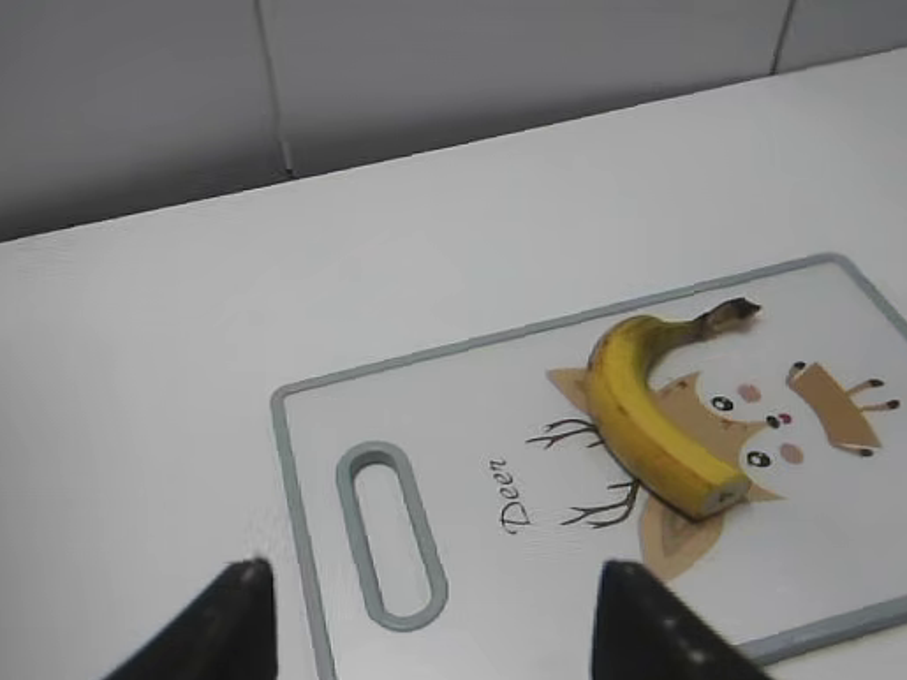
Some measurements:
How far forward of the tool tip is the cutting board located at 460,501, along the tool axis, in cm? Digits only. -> 30
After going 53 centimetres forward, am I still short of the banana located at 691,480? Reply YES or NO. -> NO
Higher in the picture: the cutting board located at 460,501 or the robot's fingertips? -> the cutting board located at 460,501
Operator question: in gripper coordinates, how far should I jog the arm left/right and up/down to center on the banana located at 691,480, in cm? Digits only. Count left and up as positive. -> -13, -11
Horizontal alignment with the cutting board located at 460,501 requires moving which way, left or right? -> right
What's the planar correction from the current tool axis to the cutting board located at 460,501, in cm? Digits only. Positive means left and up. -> -2, -14
